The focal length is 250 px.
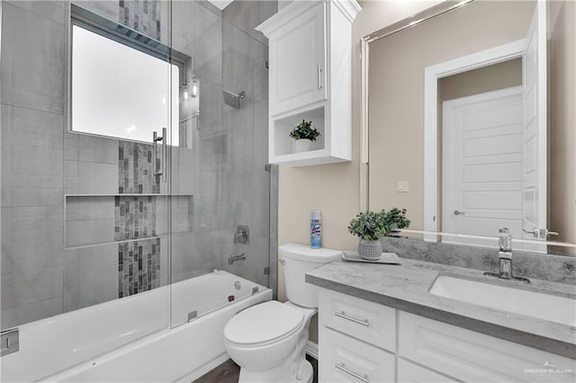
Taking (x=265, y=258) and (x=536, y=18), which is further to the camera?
(x=265, y=258)

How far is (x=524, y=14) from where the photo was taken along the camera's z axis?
1.04 m

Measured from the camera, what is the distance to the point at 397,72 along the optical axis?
140cm

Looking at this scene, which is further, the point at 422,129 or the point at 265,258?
the point at 265,258

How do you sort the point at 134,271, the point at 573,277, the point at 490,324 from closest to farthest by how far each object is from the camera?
the point at 490,324, the point at 573,277, the point at 134,271

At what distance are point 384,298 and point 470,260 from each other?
1.86 feet

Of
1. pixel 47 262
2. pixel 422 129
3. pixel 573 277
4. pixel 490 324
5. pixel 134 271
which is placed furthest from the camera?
pixel 134 271

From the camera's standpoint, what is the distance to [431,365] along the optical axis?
0.78 meters

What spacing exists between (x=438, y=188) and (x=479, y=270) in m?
0.40

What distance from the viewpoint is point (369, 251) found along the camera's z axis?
4.07 ft

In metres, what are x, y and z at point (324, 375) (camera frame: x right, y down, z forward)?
(0.15, 0.76, 1.04)

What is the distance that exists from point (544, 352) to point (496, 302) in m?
0.35

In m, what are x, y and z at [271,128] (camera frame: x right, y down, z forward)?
(-0.11, -0.42, 1.66)

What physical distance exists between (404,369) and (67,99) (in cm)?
233

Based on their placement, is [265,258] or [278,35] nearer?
[278,35]

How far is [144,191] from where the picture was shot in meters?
1.96

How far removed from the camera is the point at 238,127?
1.95m

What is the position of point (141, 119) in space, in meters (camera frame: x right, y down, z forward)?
(-1.14, -0.56, 1.96)

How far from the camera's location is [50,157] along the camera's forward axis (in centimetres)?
158

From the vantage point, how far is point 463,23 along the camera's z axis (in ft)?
3.92

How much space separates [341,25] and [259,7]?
101 cm

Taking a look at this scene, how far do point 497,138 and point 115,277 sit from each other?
7.98 ft

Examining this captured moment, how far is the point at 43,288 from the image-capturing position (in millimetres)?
1551
